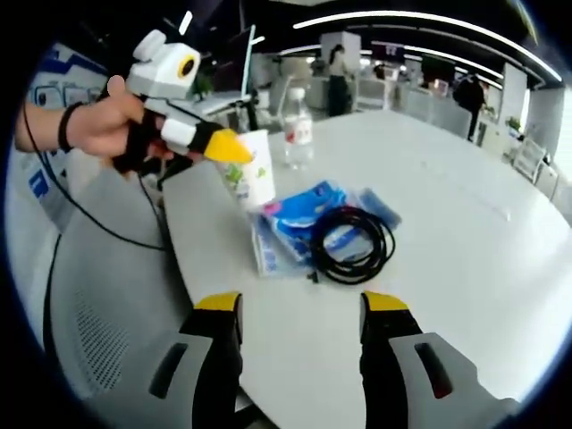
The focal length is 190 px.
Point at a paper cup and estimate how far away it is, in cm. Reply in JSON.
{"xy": [248, 182], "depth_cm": 19.7}
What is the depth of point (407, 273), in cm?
20.4
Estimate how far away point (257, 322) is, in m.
0.178
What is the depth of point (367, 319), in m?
0.074
